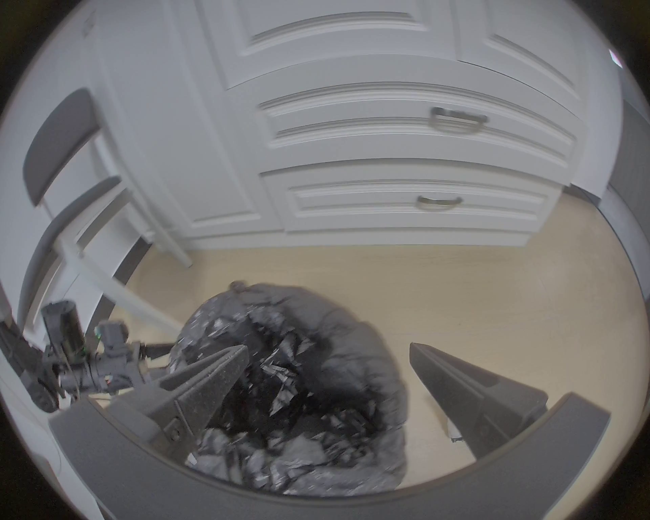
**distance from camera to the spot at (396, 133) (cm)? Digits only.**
25.1

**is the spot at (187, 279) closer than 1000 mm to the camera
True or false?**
True.

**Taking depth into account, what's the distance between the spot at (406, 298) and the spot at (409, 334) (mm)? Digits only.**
88

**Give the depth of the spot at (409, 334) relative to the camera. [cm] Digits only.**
34.2

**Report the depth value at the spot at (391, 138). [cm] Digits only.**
26.1

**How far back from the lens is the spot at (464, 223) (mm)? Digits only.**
381

